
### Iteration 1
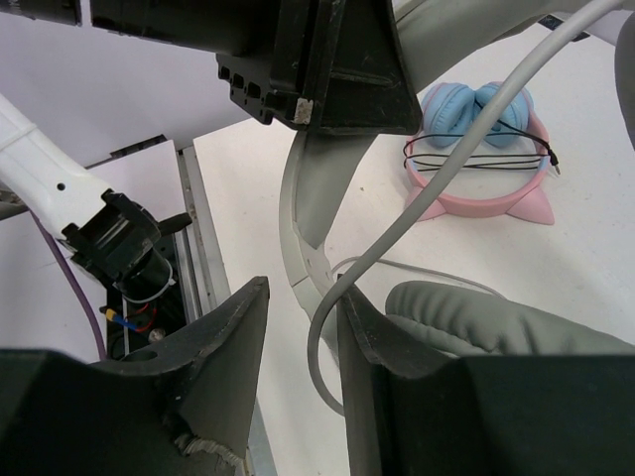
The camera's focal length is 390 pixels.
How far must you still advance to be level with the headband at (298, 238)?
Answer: Roughly 0.029 metres.

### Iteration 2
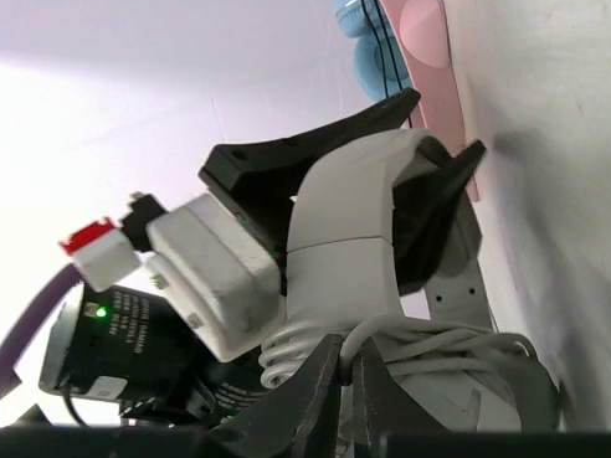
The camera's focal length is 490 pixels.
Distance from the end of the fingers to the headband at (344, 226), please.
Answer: Something like 0.049 metres.

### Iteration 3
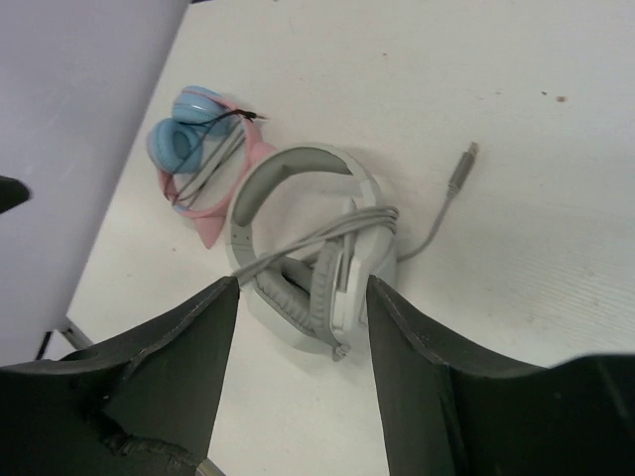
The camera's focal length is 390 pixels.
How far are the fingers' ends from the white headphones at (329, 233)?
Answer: That's about 0.178 metres.
